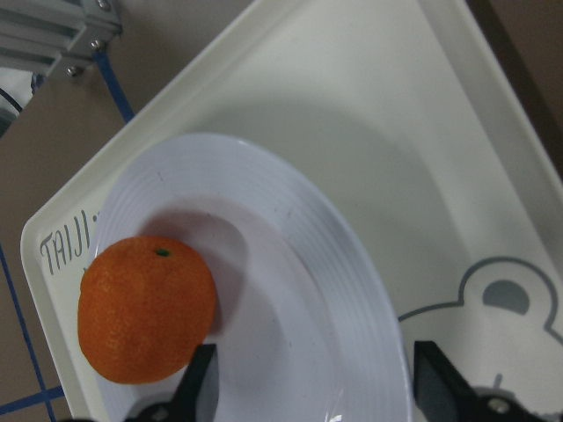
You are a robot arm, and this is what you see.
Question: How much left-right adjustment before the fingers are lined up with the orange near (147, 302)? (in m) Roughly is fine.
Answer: 0.08 metres to the left or so.

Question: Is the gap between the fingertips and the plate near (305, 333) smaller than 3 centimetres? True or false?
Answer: false

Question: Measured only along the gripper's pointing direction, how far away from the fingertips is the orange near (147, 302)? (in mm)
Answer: Estimated 36 millimetres.

